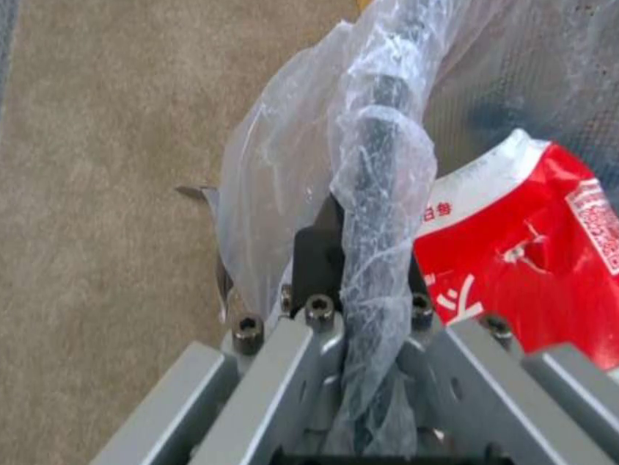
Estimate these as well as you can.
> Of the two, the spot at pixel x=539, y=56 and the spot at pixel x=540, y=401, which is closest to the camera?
the spot at pixel x=540, y=401
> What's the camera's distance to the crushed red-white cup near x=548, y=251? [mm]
169 millimeters
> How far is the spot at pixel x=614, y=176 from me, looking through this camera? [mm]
182 millimeters
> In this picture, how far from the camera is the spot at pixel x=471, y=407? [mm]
78 millimeters
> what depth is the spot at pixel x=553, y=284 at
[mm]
164 millimeters
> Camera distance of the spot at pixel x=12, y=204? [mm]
440 millimeters
